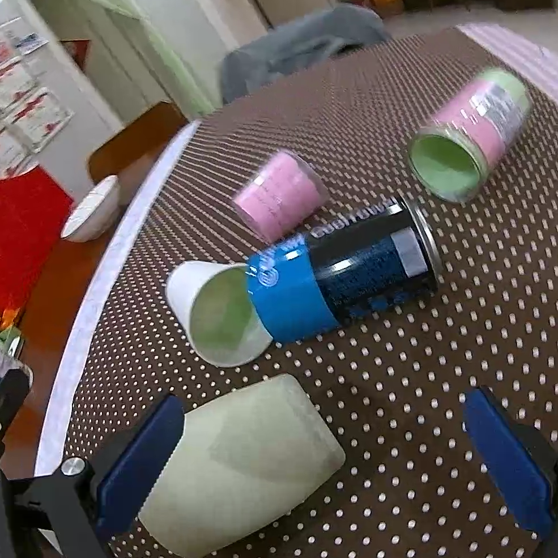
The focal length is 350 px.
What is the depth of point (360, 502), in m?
0.170
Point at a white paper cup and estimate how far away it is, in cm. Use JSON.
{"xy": [210, 302], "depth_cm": 22.5}
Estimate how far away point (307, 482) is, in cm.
15.8
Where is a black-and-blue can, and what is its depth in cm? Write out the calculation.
Position in the image: (361, 264)
Opposite edges: (253, 302), (432, 236)
Size in pixels = sqrt((432 - 253)^2 + (302 - 236)^2) = 191 px
True size: about 11.2 cm
Distance = focal length * true size / size in pixels = 350 * 11.2 / 191 = 20.5 cm
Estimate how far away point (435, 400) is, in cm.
18.9
